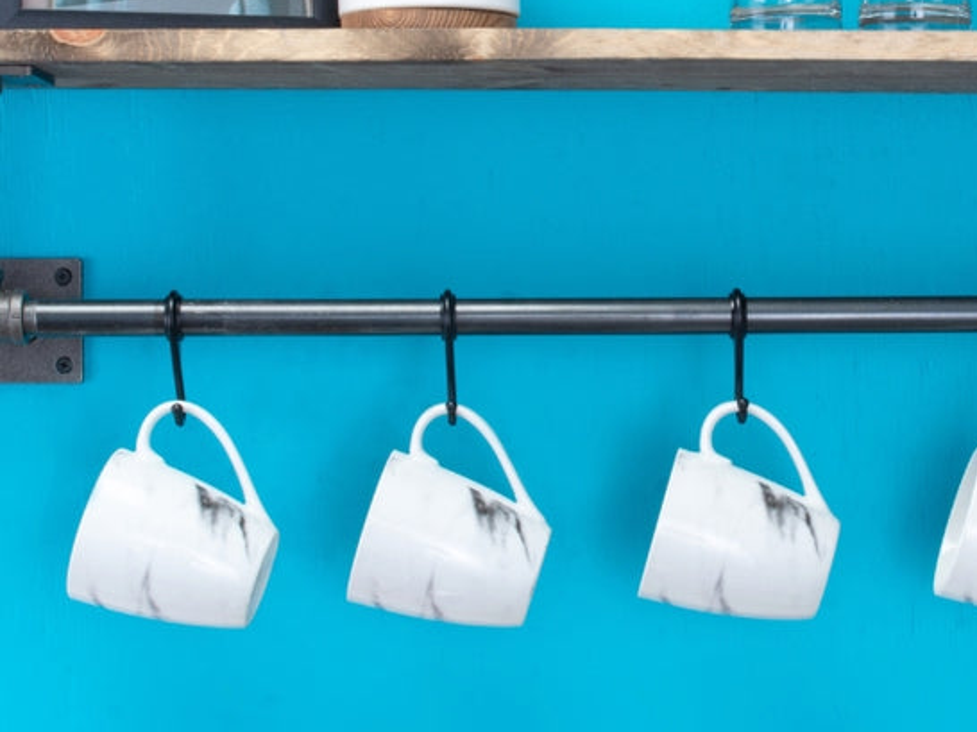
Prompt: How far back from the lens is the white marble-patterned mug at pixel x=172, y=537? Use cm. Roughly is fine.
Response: It's about 113 cm away.

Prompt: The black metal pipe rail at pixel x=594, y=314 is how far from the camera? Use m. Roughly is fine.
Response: Maybe 1.18 m.

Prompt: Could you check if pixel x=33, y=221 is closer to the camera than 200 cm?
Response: yes

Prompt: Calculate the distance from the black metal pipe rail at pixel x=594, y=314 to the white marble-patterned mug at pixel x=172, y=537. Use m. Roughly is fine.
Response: It comes to 0.26 m.

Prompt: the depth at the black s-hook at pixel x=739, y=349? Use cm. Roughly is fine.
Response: The black s-hook at pixel x=739, y=349 sits about 120 cm away.

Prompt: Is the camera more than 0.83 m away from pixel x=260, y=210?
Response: yes

